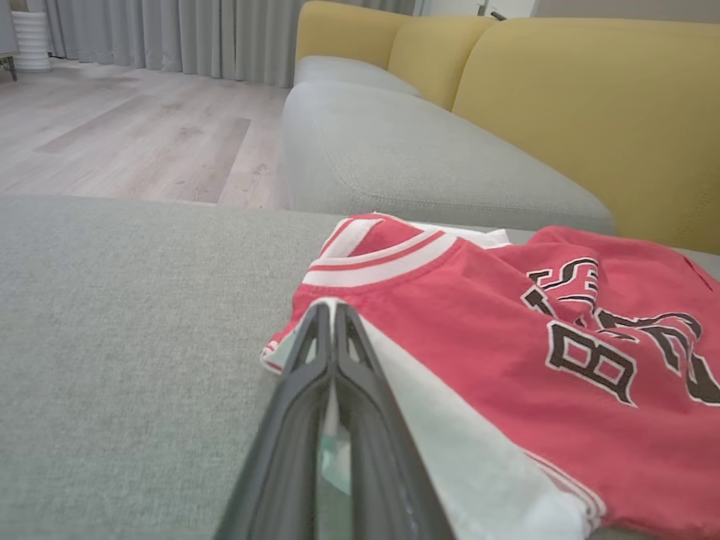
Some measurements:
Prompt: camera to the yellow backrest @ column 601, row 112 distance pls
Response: Approximately 84.1 cm

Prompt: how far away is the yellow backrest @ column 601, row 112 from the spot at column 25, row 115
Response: Approximately 220.9 cm

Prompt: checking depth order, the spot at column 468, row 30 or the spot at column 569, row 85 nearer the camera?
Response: The spot at column 569, row 85

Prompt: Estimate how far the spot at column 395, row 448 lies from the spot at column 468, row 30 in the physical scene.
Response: Approximately 182.9 cm

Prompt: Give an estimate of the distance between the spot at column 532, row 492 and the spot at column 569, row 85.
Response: Approximately 107.3 cm

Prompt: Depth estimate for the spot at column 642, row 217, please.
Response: Approximately 72.4 cm

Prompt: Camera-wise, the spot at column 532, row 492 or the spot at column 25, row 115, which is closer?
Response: The spot at column 532, row 492

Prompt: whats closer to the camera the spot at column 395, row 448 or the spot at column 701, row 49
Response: The spot at column 395, row 448

